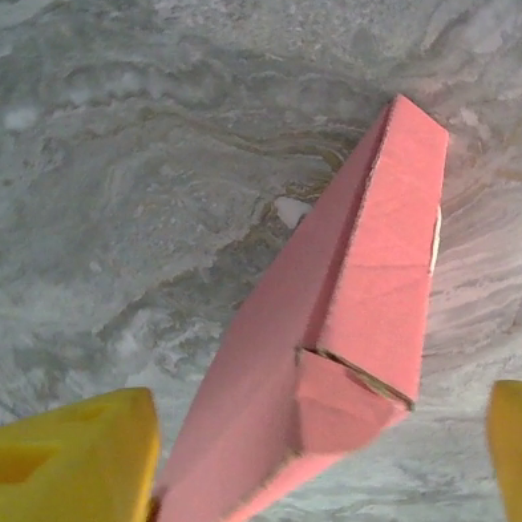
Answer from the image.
The lateral move that lines the hand up with the paper box seen at (314, 369) is 0.002 m left.
The forward distance from the fingertips along the gripper's axis to the paper box seen at (314, 369) is 0.021 m.
